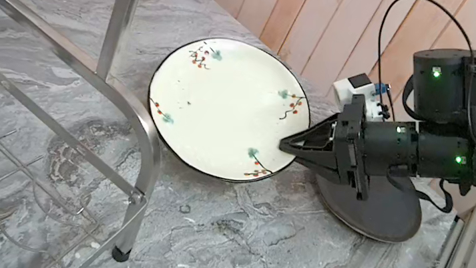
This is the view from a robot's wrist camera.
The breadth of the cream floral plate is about 173 millimetres.
